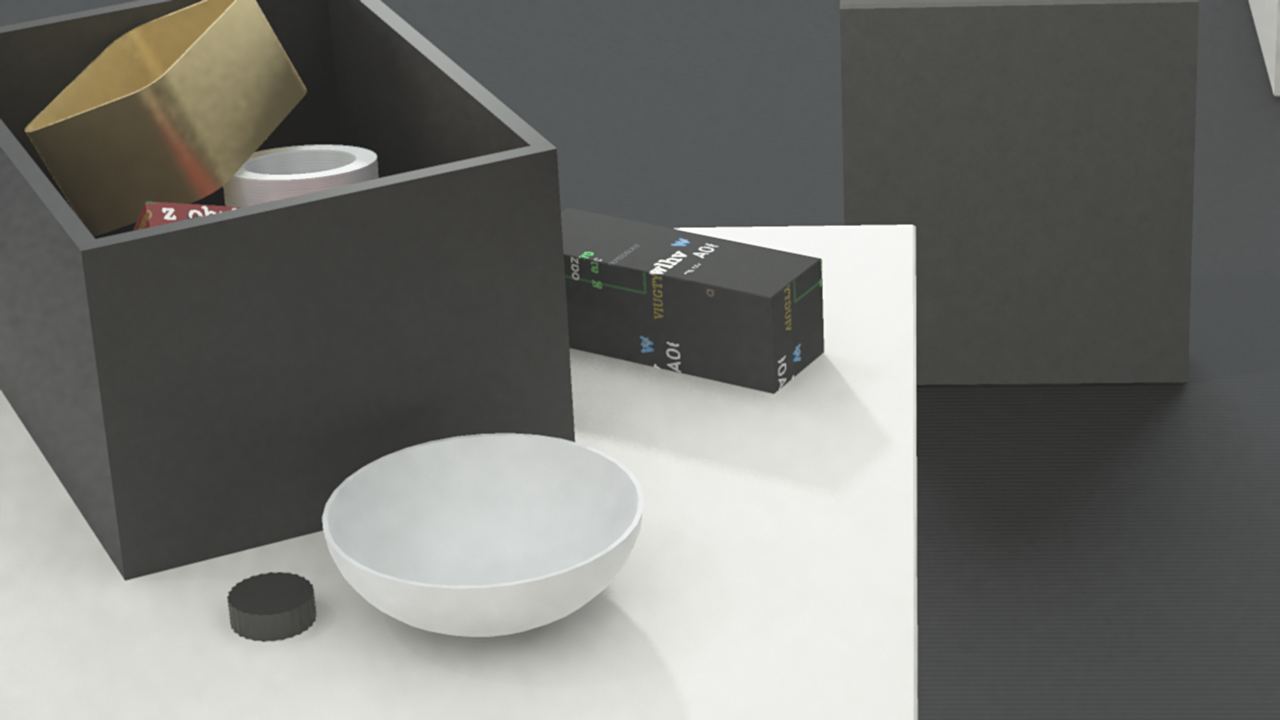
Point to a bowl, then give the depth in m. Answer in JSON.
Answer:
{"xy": [484, 531], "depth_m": 2.016}

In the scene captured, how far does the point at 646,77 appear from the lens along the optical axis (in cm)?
496.8

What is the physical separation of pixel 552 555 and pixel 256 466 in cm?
19.0

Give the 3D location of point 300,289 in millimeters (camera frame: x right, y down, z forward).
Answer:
(-204, -42, 1979)

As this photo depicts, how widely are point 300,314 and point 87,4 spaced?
11.522 ft

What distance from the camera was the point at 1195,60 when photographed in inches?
148.96

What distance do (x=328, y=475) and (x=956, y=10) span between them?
6.190 feet

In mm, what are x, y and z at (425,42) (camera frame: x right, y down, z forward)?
(-143, -211, 2193)

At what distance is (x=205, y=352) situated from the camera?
1969mm

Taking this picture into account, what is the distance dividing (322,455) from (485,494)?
103mm

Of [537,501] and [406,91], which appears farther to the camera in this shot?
[406,91]

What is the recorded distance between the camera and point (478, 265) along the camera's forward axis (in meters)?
2.024

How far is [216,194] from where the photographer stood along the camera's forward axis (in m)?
2.363

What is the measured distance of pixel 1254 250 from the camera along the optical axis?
14.123 feet

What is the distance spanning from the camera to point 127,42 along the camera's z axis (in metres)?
2.282

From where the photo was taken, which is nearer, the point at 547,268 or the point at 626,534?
the point at 626,534

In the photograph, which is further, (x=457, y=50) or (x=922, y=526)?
(x=457, y=50)

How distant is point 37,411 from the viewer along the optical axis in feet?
7.039

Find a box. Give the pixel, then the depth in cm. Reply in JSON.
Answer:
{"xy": [691, 301], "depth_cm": 219.5}
